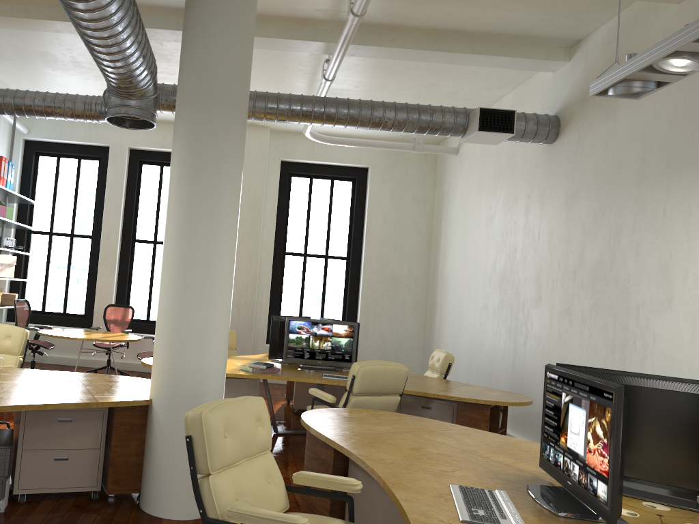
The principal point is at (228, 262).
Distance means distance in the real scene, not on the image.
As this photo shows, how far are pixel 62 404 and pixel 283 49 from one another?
4.80 m

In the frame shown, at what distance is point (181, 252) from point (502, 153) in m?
5.77

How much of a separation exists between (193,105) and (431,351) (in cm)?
753

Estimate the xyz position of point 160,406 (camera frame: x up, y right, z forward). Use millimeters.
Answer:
(-967, -452, 4037)

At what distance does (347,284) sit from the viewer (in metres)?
11.0

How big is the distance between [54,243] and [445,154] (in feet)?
34.8

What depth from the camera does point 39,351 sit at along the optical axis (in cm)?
875

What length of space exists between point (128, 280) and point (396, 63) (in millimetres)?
5986

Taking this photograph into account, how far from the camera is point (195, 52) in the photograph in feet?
13.6

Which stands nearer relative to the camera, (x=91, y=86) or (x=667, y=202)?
(x=667, y=202)

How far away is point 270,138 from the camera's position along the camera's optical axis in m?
10.8

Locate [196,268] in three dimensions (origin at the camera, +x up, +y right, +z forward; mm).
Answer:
(-43, -215, 4033)

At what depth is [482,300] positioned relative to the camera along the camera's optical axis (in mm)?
8272

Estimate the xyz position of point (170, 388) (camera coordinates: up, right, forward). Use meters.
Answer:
(-0.84, -0.39, 4.01)

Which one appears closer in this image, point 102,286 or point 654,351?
point 654,351

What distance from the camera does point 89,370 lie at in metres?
10.2

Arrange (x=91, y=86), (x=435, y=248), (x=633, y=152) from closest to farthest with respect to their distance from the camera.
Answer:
(x=633, y=152)
(x=91, y=86)
(x=435, y=248)

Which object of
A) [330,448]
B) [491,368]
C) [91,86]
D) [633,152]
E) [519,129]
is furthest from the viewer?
[91,86]

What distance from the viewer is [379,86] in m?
8.16

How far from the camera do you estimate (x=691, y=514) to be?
255cm

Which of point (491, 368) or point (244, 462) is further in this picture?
point (491, 368)

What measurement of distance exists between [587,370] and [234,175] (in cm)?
238

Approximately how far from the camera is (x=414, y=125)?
6.65 m
